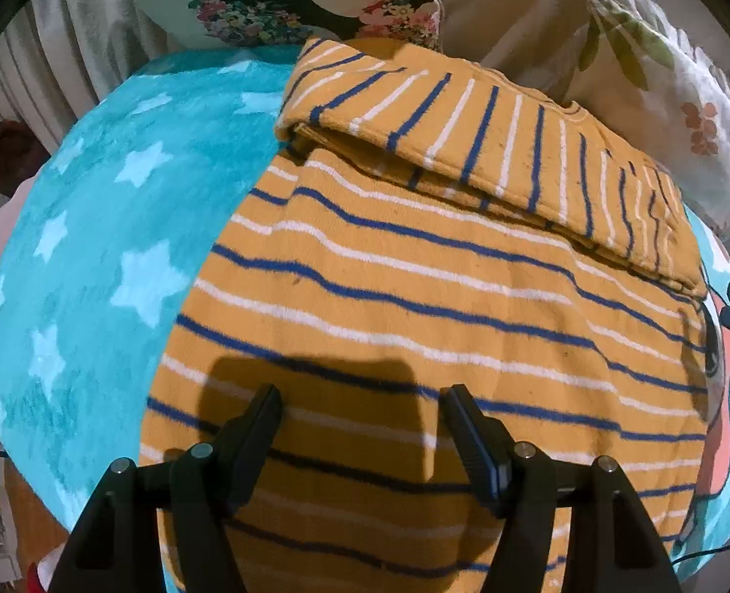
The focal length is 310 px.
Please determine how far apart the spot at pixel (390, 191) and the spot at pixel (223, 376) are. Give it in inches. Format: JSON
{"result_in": 5.1}
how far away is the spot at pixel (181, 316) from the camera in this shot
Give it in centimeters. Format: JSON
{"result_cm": 12.7}
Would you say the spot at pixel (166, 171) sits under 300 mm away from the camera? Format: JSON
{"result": true}
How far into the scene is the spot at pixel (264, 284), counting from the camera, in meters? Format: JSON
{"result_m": 0.134}
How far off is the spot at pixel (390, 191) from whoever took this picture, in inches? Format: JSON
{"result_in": 6.5}
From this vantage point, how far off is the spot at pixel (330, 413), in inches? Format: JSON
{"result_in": 4.7}
